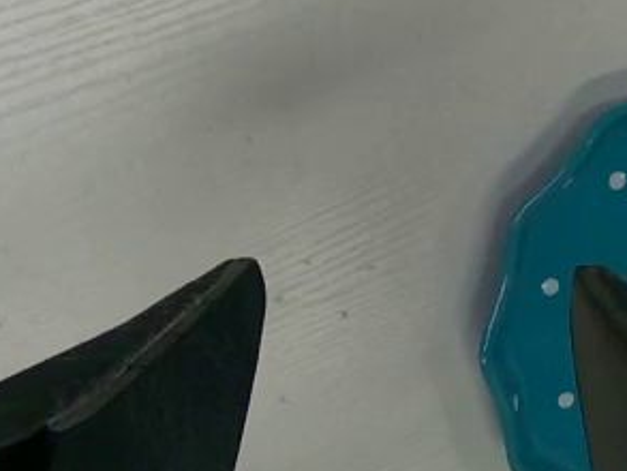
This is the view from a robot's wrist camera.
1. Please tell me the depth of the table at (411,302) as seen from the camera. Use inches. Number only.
12.6
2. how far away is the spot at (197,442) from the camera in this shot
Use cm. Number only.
11.9
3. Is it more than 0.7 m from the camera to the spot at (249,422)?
No
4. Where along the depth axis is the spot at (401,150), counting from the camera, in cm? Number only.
30.7
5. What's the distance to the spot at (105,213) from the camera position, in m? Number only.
0.301
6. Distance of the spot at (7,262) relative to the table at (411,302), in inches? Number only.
5.6
